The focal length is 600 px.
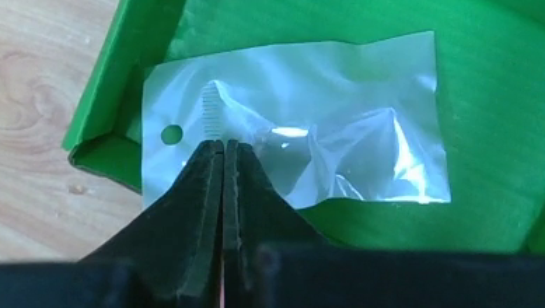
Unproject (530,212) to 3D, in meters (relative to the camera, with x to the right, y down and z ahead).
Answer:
(0.067, 0.015, 0.165)

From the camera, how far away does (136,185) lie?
0.500ft

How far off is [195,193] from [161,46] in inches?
2.75

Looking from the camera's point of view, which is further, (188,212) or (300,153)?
(300,153)

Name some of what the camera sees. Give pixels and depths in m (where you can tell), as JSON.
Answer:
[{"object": "paper box", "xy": [531, 94], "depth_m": 0.160}, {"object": "clear plastic bag", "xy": [349, 126]}]

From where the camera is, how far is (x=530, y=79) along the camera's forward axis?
159 mm

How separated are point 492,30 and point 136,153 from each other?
3.90 inches

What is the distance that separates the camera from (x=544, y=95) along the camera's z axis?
159mm

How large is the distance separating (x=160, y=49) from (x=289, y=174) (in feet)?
0.164

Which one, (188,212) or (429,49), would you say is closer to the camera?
(188,212)

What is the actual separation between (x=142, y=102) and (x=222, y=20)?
32 mm

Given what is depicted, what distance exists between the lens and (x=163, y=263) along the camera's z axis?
78 millimetres

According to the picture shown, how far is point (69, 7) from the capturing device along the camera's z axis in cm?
16.7

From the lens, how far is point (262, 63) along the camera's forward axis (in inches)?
6.05

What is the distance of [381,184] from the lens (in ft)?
0.512

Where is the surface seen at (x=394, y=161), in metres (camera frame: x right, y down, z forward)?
(0.030, 0.002, 0.155)

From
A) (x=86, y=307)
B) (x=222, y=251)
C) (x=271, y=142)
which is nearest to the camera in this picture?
(x=86, y=307)

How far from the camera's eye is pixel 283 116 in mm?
152
